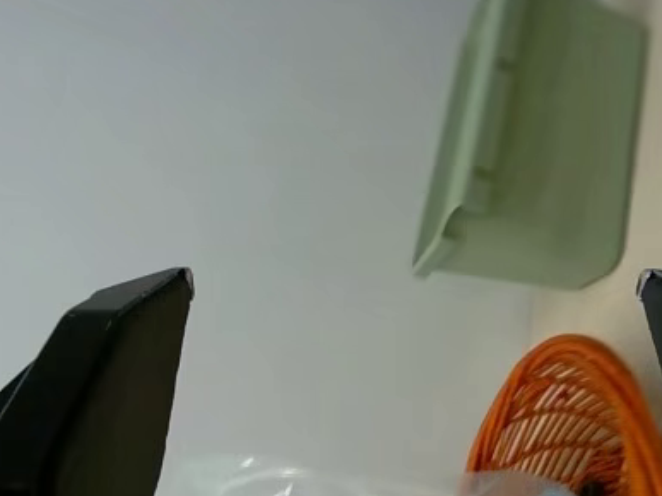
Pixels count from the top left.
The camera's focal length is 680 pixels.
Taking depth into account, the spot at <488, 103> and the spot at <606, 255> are 147 mm apart.
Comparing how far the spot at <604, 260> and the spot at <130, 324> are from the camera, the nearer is the spot at <130, 324>.
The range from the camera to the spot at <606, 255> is 498 mm.
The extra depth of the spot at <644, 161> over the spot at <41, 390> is 451 mm.
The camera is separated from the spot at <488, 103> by 468 mm.
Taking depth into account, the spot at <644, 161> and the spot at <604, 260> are 88 mm apart.
